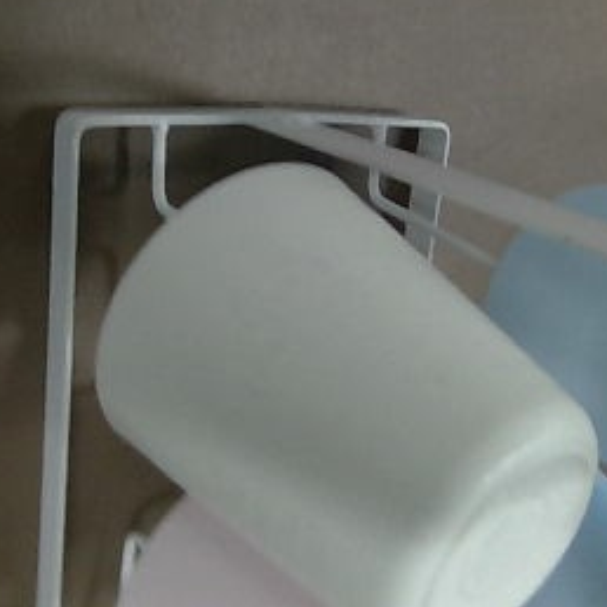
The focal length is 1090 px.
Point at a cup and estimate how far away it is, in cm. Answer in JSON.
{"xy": [292, 363], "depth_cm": 20.5}
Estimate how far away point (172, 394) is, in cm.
21.8
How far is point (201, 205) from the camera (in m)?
0.233
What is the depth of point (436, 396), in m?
0.192
